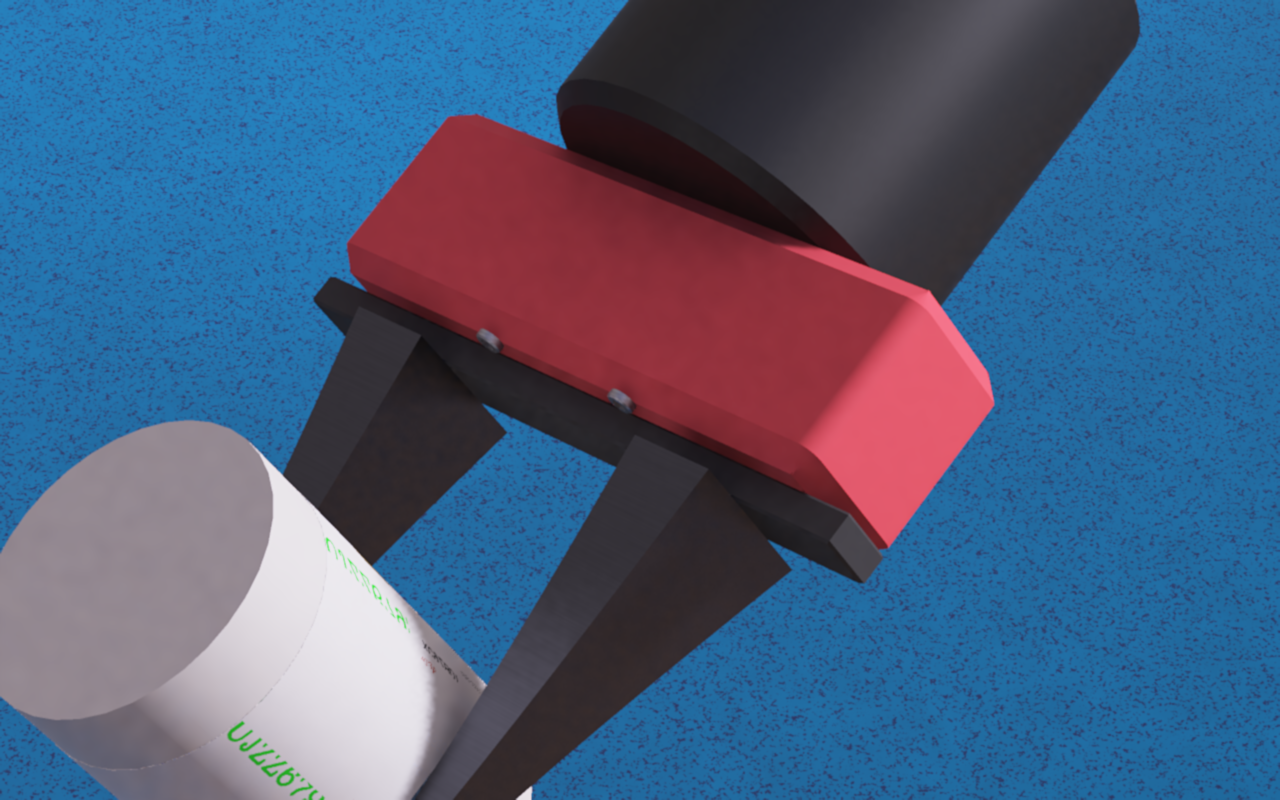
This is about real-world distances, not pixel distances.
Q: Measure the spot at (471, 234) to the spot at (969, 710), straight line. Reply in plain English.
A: That's roughly 1.83 m.
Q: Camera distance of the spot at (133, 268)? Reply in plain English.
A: Maybe 2.79 m.
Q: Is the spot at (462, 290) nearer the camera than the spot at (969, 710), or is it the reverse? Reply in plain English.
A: I'd say the spot at (462, 290).
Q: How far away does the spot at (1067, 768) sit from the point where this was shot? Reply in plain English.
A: Maybe 2.40 m.
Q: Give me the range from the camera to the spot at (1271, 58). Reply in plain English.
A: That's 3.12 m.
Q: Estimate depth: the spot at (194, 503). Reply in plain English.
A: Maybe 0.57 m.
